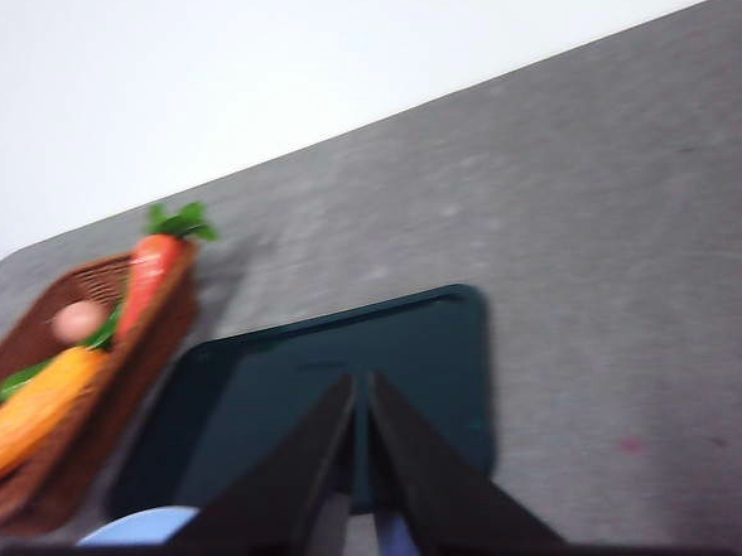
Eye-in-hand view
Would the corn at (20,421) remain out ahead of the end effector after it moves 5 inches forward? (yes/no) yes
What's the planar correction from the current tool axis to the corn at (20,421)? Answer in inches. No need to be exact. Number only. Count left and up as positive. +10, -8
